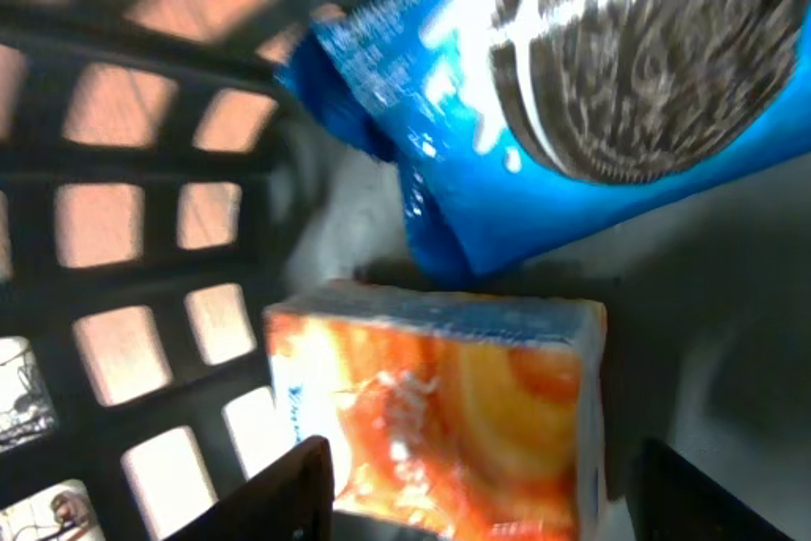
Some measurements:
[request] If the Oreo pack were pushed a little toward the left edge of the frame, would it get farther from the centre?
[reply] no
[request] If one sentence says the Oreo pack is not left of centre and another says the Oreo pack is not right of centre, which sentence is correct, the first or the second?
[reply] the first
